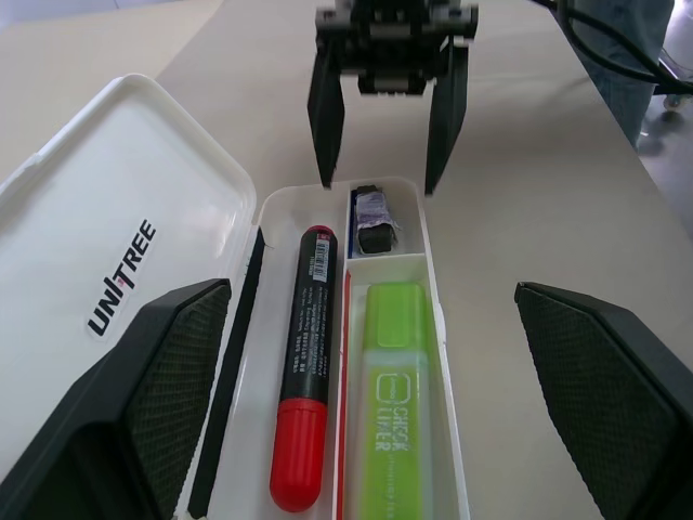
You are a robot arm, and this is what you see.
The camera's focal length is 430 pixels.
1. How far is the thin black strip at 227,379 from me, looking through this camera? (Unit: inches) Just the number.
7.0
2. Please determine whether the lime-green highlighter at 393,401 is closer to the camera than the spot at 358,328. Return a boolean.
true
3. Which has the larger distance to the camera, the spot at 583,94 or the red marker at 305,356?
spot at 583,94
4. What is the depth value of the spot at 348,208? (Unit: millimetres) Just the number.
235
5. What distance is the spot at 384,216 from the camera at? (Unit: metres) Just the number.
0.222
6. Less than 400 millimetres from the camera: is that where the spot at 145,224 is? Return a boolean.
true
